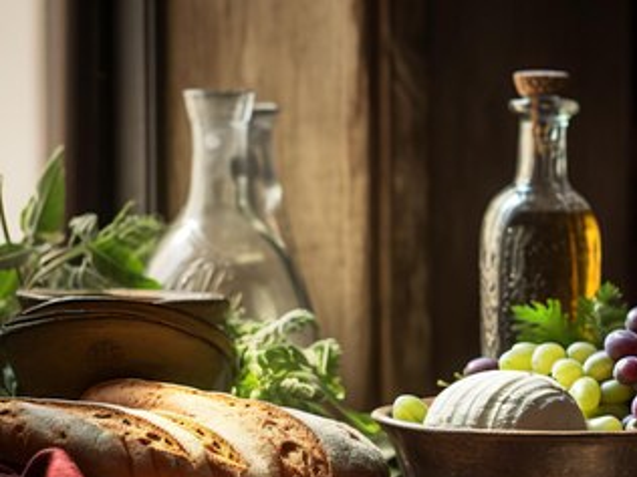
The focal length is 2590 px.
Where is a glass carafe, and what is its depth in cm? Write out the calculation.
Position in the image: (537, 218)
Edges: (506, 349), (553, 71)
Size in the image = sqrt((553 - 506)**2 + (349 - 71)**2) = 282 px
Real size ~ 21.8 cm
Distance = focal length * real size / size in the image = 2590 * 21.8 / 282 = 200.2 cm
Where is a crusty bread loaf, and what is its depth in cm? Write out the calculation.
Position in the image: (261, 435)
Edges: (87, 391), (386, 475)
Size in the image = sqrt((386 - 87)**2 + (475 - 391)**2) = 311 px
Real size ~ 21.5 cm
Distance = focal length * real size / size in the image = 2590 * 21.5 / 311 = 179.1 cm
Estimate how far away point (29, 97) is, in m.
2.52
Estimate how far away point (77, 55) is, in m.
2.60
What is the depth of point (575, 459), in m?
1.71
